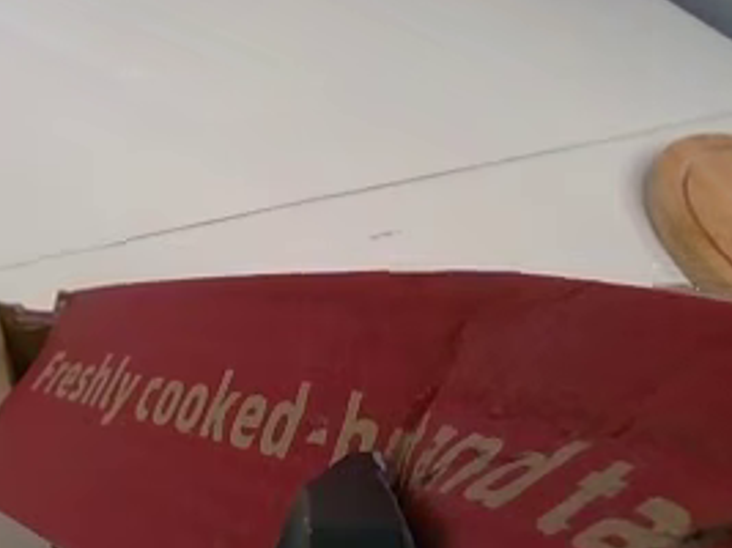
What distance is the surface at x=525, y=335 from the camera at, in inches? About 3.6 inches.
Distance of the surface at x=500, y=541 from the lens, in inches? It's about 2.9 inches away.
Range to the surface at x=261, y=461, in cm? 12.0 centimeters.
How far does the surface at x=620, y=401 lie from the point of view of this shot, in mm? The surface at x=620, y=401 sits about 77 millimeters away.
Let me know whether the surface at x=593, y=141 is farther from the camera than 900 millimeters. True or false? false
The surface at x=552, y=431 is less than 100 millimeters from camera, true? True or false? true
